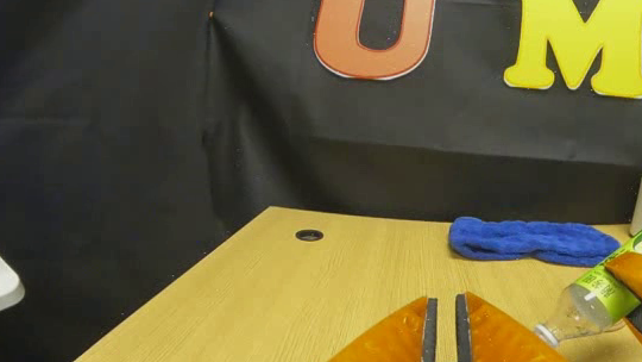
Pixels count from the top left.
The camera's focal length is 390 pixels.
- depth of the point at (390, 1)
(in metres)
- About 0.753 metres
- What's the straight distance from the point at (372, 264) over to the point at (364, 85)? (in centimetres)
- About 42.6 centimetres
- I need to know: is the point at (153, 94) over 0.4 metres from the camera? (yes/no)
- Yes
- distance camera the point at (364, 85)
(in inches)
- About 30.9 inches
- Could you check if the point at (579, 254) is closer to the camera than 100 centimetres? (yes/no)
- Yes
